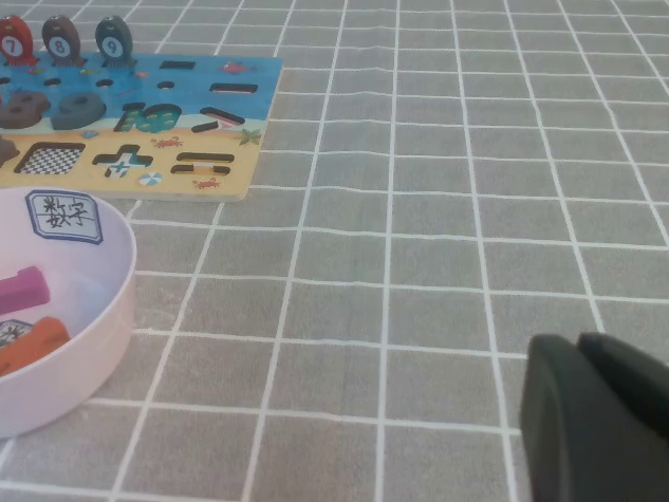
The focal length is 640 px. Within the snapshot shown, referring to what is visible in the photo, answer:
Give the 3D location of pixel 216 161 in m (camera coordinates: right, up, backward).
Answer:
(-0.073, 0.056, -0.394)

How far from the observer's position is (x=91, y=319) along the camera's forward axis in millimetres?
296

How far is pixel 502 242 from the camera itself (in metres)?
0.336

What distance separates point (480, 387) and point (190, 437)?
119mm

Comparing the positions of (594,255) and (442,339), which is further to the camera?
(594,255)

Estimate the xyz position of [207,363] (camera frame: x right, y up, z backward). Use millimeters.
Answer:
(-56, -49, -279)

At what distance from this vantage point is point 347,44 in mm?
529

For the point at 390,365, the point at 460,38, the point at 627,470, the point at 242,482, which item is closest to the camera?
the point at 627,470

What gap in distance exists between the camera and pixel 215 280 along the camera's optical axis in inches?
12.53

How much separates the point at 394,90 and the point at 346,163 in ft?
0.331

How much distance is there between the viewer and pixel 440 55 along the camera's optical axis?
0.508 m

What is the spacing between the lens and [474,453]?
0.797 ft

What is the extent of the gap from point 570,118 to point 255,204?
22.0 centimetres

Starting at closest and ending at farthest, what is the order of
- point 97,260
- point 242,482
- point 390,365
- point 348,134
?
point 242,482, point 390,365, point 97,260, point 348,134

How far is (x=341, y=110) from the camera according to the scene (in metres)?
0.447

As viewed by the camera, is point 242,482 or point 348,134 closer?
point 242,482

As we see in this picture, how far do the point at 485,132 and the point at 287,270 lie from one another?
0.177 meters

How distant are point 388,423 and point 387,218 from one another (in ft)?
0.435

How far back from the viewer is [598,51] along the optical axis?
506 millimetres

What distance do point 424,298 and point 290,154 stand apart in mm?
148

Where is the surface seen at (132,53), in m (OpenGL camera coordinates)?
(-0.162, 0.159, -0.517)

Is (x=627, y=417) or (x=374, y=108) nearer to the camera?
(x=627, y=417)

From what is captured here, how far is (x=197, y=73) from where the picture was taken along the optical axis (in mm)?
486
